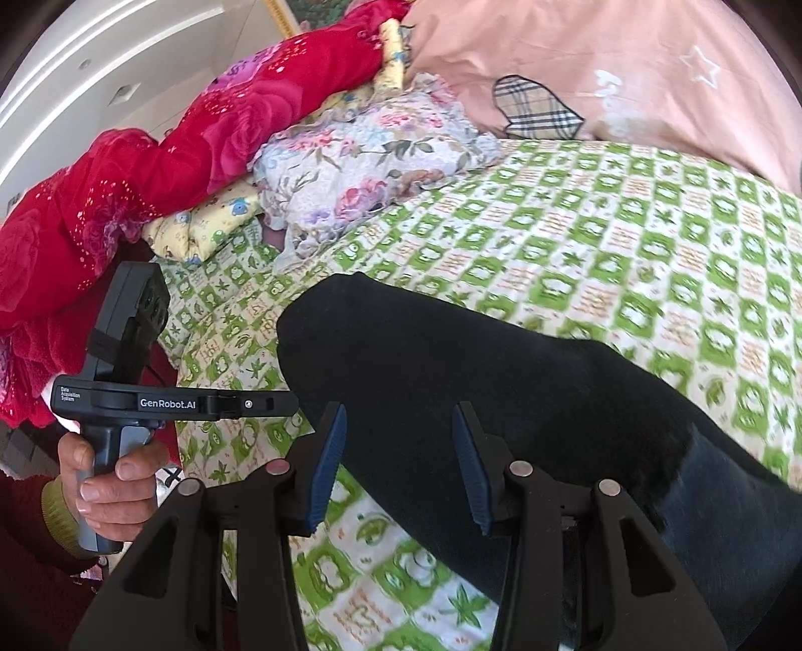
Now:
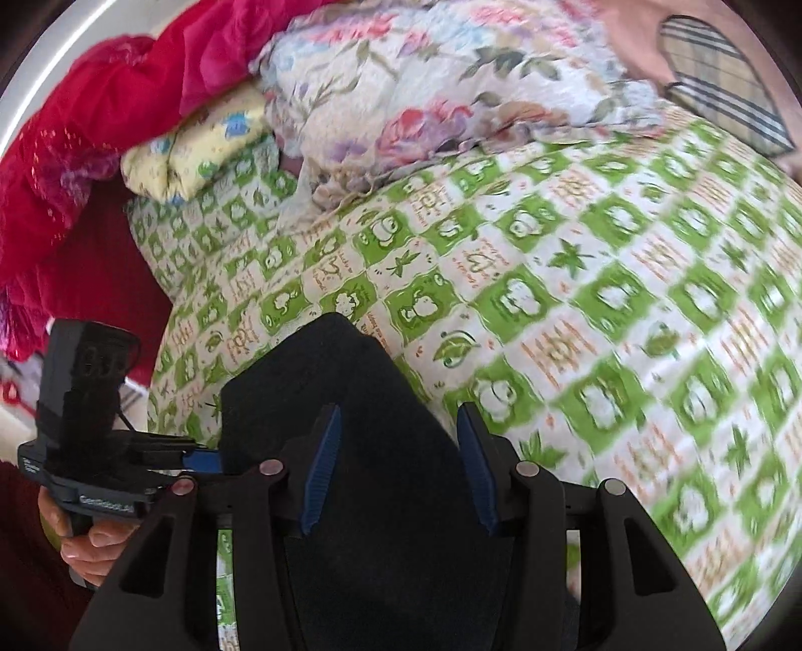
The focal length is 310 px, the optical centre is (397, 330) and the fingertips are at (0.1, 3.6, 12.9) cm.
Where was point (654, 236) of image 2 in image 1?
[492, 207]
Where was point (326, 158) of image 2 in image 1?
[306, 222]
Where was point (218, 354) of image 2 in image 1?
[247, 346]
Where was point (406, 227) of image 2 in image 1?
[362, 247]
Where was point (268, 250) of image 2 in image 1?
[272, 285]
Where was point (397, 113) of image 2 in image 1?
[343, 192]
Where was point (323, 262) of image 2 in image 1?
[315, 276]
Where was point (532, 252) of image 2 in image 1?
[430, 236]
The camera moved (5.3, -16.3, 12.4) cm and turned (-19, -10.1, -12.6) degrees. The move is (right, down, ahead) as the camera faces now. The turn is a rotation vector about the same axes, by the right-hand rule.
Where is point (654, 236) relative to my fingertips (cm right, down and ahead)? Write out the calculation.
In image 1: (492, 207)
Lens distortion: large, but it has little effect on this depth
Without the rotation = (492, 207) rotated by (19, 10.1, 12.6) degrees = (633, 86)
Shift in y = 86 - 236 = -150 px
Pixels from centre = 86 - 330 = -244 px
Depth = (focal length * move down - pixels from centre * move ahead) / shift = (310 * (-16.3) - (-244) * 12.4) / (-150) = (-5053 - (-3025.6)) / (-150) = -2027.4 / (-150) = 13.5 cm
Right of the camera: about 15.9 cm
Down from the camera: about -5.8 cm
From the fingertips = (right, down, depth) - fingertips = (15.9, -5.8, 13.5) - (0.1, 3.6, 12.9) = (15.8, -9.4, 0.6) cm
Between the fingers? no
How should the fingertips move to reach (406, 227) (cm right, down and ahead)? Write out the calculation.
In image 1: (362, 247)
Lens distortion: small
Without the rotation = (362, 247) rotated by (19, 10.1, 12.6) degrees = (450, 121)
Shift in y = 121 - 227 = -106 px
Pixels from centre = 121 - 330 = -209 px
Depth = (focal length * move down - pixels from centre * move ahead) / shift = (310 * (-16.3) - (-209) * 12.4) / (-106) = (-5053 - (-2591.6)) / (-106) = -2461.4 / (-106) = 23.2 cm
Right of the camera: about 0.7 cm
Down from the camera: about -8.0 cm
From the fingertips = (right, down, depth) - fingertips = (0.7, -8.0, 23.2) - (0.1, 3.6, 12.9) = (0.6, -11.6, 10.3) cm
Between the fingers? no
